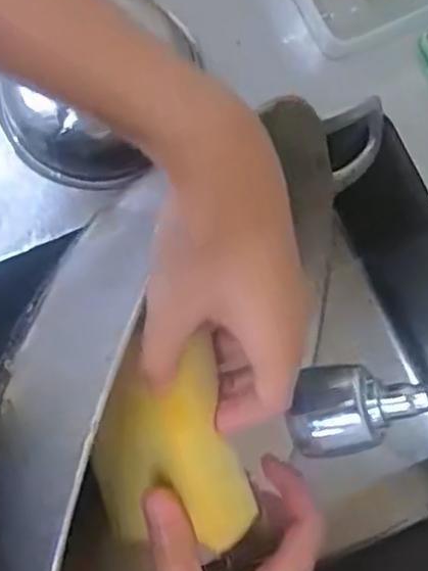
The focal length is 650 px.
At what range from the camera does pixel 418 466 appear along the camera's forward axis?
0.89 m

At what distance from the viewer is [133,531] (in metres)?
0.37

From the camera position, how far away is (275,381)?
0.31 metres

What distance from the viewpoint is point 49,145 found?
56.6cm

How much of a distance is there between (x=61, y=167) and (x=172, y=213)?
1.164 feet

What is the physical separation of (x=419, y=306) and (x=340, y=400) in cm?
51.2

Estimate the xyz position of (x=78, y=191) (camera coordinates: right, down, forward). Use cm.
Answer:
(-12.8, -9.0, 60.2)

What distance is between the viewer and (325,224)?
0.72 m

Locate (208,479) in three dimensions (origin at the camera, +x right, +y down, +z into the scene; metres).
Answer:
(-0.003, 0.091, 0.327)

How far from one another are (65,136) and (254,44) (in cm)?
22.8

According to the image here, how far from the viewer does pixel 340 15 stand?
616 millimetres

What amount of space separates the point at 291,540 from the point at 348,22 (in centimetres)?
47.6

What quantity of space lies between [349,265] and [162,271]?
0.64m

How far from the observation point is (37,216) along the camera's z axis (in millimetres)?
600

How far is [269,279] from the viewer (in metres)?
0.29

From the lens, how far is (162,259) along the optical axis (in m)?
0.28

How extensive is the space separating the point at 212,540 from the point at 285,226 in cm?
15.8

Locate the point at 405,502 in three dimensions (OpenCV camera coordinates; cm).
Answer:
(24.2, 26.9, 87.4)
